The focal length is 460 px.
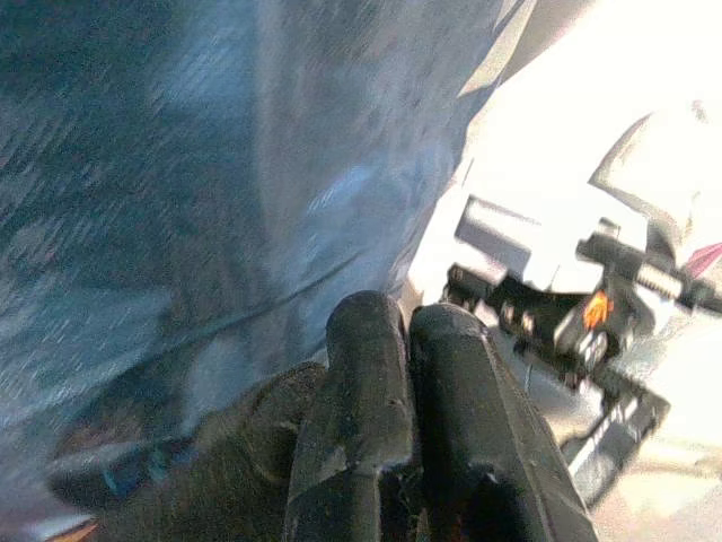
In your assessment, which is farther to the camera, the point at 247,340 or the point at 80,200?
the point at 247,340

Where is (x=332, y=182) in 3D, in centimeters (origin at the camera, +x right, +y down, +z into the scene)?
(-1.7, -5.1, 26.4)

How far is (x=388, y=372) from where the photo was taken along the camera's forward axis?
65 mm

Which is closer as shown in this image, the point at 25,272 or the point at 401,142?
the point at 25,272

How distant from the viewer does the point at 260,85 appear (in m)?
0.17

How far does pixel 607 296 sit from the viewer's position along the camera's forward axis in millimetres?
148

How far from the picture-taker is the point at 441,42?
10.04 inches

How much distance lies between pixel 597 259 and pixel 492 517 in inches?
3.96

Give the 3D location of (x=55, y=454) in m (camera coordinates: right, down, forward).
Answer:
(-0.185, 0.110, 0.276)

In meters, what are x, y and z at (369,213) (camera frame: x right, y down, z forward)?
(0.005, -0.041, 0.331)

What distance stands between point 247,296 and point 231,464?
0.20 metres

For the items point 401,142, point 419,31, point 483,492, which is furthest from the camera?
point 401,142

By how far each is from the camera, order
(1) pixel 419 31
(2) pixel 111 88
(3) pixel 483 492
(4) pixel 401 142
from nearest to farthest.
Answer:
(3) pixel 483 492 → (2) pixel 111 88 → (1) pixel 419 31 → (4) pixel 401 142

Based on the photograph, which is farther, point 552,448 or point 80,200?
point 80,200

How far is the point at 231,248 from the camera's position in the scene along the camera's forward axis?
0.773 ft

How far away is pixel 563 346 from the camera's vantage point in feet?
0.52

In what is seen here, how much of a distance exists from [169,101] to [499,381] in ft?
0.46

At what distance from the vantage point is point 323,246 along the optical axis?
0.31 meters

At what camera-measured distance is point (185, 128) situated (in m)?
0.16

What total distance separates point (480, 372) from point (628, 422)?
118mm

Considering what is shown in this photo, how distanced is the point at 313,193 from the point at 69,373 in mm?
153

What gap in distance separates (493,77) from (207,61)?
0.25 metres

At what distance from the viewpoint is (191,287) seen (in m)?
0.24
